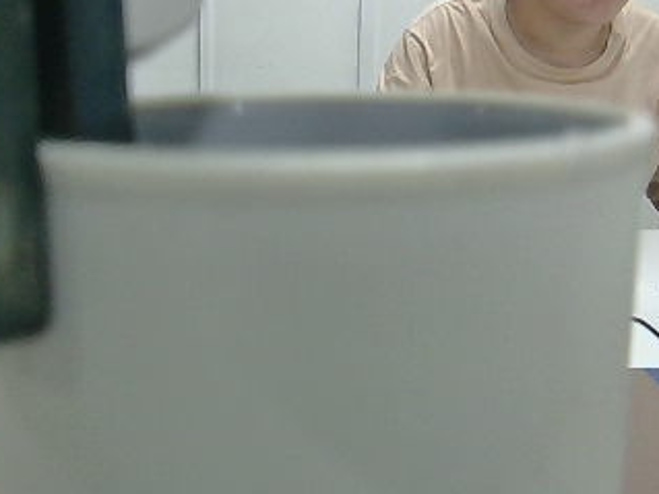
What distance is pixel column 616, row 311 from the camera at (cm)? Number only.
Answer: 14.7
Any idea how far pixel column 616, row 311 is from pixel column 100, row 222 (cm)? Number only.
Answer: 8.0
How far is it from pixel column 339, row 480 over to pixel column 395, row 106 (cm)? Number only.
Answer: 9.4
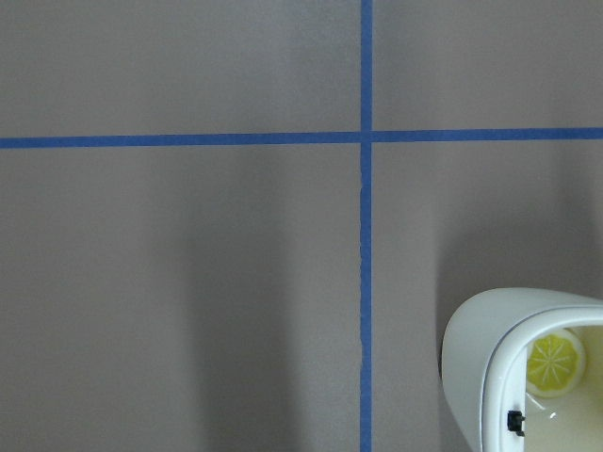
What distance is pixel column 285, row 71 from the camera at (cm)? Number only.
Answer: 39.2
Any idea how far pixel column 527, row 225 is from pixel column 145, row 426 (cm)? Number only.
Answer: 38.6
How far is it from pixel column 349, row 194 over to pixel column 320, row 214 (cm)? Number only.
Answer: 3.1
